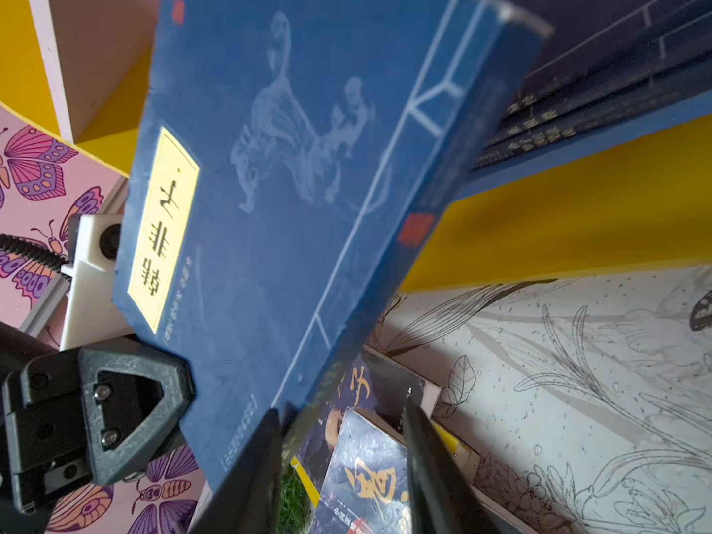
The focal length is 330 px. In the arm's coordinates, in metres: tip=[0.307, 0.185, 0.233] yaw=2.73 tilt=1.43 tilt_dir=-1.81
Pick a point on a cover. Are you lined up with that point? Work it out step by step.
Cover: pixel (333, 86)
Spot straight below the gripper: (338, 428)
Offset right in the picture ≈ 0.058 m
Offset up in the picture ≈ 0.039 m
Picture right, in the arm's axes = (cos(yaw), sin(yaw)) = (cos(2.73), sin(2.73)) = (-0.916, 0.400)
Picture up, in the arm's axes = (-sin(yaw), cos(yaw)) = (-0.400, -0.916)
Move = offset right · picture right + offset up · picture up = 0.058 · (-0.916, 0.400) + 0.039 · (-0.400, -0.916) = (-0.069, -0.013) m
Goal = tip + move = (0.307, 0.185) + (-0.069, -0.013) = (0.238, 0.172) m
Length of the move = √((-0.069)² + (-0.013)²) = 0.070 m
Lined up (within 0.02 m)? 0.070 ≥ 0.02, so no
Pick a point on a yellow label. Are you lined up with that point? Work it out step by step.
Yellow label: pixel (175, 172)
Spot straight below the gripper: (338, 428)
Offset right in the picture ≈ -0.016 m
Offset up in the picture ≈ 0.078 m
Picture right, in the arm's axes = (cos(yaw), sin(yaw)) = (cos(2.73), sin(2.73)) = (-0.916, 0.400)
Picture up, in the arm's axes = (-sin(yaw), cos(yaw)) = (-0.400, -0.916)
Move = offset right · picture right + offset up · picture up = -0.016 · (-0.916, 0.400) + 0.078 · (-0.400, -0.916) = (-0.017, -0.078) m
Goal = tip + move = (0.307, 0.185) + (-0.017, -0.078) = (0.290, 0.107) m
Length of the move = √((-0.017)² + (-0.078)²) = 0.080 m
Lined up (within 0.02 m)? 0.080 ≥ 0.02, so no
